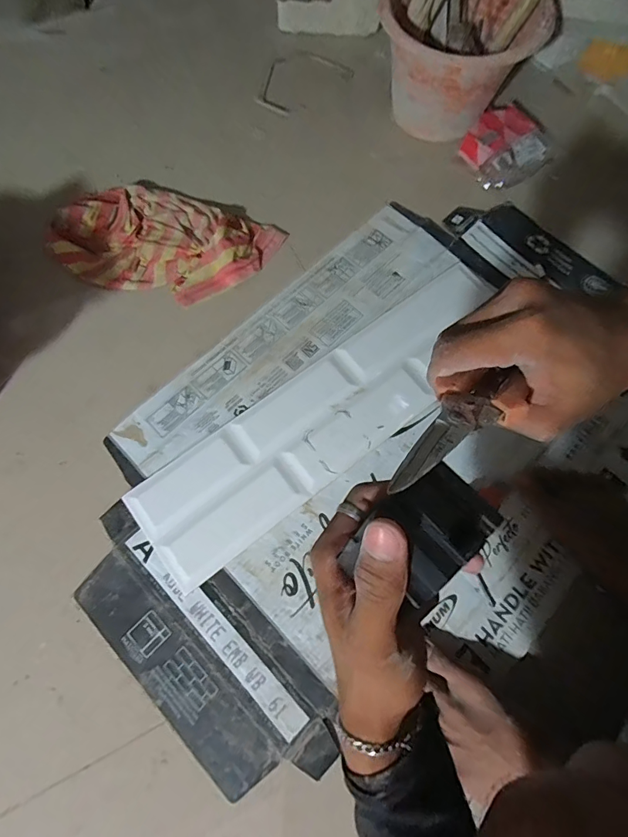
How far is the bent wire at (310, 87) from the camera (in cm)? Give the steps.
Endpoints: (271, 63), (343, 93)
Physical size: about 13.9 cm
Apparent size = sqrt((343 - 271)^2 + (93 - 63)^2) = 78 px
Focal length: about 430 px
Depth = focal length * physical size / apparent size = 430 * 13.9 / 78 = 76.6 cm
